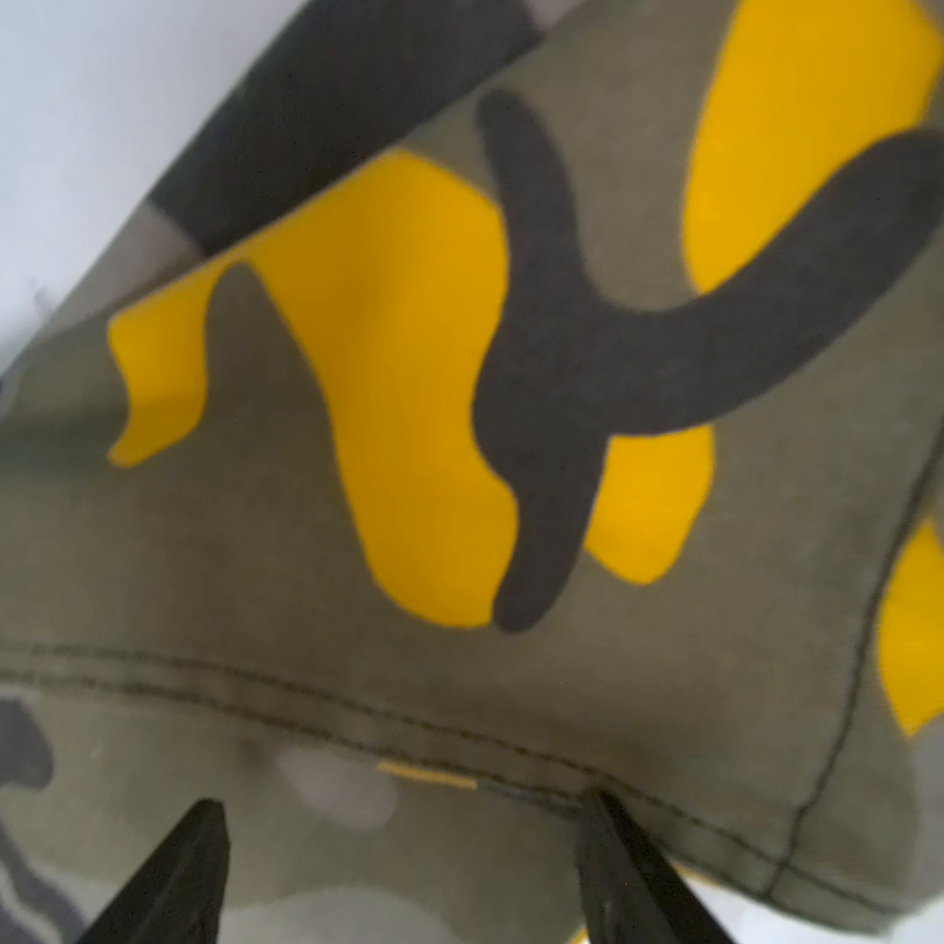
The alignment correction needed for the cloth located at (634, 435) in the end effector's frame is 1.5 inches to the right and 2.2 inches up.
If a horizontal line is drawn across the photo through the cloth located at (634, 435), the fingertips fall below it.
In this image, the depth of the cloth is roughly 3.5 inches.
